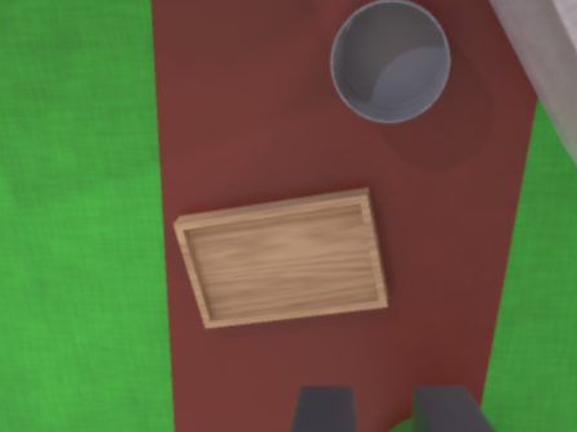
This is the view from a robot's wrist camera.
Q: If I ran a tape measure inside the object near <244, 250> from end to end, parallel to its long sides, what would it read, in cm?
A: 10.5
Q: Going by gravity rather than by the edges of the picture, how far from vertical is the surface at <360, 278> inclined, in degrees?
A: 90
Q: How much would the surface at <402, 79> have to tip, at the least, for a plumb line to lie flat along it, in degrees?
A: 90
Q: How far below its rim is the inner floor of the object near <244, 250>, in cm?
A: 0.8
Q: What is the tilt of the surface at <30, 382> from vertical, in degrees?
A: 90
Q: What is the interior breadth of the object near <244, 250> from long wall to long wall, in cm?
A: 6.1
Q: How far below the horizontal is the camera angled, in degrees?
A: 67
